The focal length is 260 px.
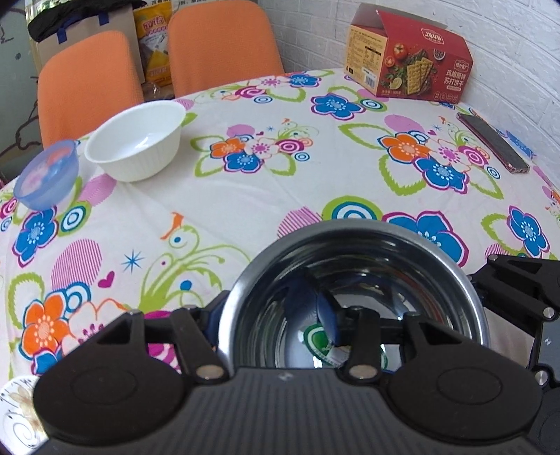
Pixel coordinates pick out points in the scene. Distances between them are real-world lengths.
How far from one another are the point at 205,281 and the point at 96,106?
29.33 inches

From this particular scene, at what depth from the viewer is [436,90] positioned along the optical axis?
1.270ft

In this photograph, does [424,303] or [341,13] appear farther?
[341,13]

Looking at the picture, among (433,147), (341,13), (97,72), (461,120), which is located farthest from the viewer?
(341,13)

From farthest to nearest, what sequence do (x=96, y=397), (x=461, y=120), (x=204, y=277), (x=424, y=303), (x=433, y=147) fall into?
1. (x=461, y=120)
2. (x=433, y=147)
3. (x=204, y=277)
4. (x=424, y=303)
5. (x=96, y=397)

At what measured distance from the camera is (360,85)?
1.358ft

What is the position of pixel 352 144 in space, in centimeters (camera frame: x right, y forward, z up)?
(7.4, 28.6, 10.2)

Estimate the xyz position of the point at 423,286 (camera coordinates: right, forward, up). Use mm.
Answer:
(82, 142, -32)

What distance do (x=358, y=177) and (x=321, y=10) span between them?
0.80m

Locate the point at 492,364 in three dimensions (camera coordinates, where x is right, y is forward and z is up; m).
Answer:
(0.058, 0.050, -0.037)

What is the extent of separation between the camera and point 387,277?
15.3cm

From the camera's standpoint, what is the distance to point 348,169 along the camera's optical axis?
25.7 centimetres

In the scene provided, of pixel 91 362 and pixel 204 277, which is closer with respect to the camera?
pixel 91 362

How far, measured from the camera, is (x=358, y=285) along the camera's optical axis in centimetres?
15.6

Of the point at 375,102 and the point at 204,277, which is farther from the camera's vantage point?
the point at 375,102

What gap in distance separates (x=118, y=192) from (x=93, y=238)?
0.191 feet

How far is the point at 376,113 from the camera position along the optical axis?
34.2 cm

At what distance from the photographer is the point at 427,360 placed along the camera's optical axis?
0.06m

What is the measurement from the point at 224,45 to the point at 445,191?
0.79 metres

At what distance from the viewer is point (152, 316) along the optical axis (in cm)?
15.7

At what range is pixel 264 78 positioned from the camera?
0.41 m

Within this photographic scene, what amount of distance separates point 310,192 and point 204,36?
2.464 ft

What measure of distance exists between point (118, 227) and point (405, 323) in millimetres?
232
